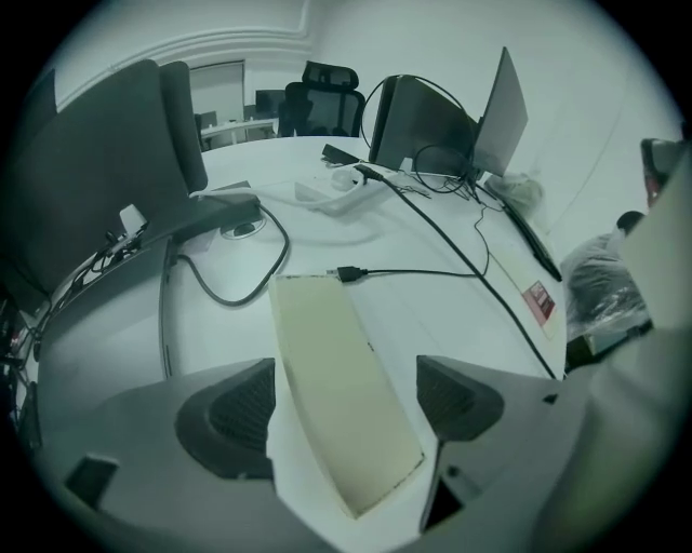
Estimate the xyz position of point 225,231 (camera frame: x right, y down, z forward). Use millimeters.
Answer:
(-169, -63, 189)

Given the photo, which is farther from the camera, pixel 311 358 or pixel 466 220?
pixel 466 220

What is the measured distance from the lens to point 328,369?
0.10m

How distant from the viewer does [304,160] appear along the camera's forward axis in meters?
0.41

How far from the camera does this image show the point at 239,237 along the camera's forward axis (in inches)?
7.35

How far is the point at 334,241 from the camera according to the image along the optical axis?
0.21m

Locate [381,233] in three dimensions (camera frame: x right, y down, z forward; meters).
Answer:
(0.048, -0.065, 0.235)

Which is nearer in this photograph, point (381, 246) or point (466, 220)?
point (381, 246)

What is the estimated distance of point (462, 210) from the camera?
0.37 metres

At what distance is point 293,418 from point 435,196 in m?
0.52

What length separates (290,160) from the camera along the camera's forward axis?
40.1 cm

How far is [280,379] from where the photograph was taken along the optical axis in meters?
0.11

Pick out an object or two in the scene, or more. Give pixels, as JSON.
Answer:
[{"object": "thin black cable", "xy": [351, 273]}, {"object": "glasses case", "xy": [324, 346]}]

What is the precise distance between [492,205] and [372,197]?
22.70 inches

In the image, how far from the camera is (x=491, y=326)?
0.533 ft

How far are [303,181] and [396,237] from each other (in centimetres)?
17.4

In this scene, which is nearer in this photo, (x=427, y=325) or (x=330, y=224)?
(x=427, y=325)

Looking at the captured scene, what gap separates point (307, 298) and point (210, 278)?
123 millimetres
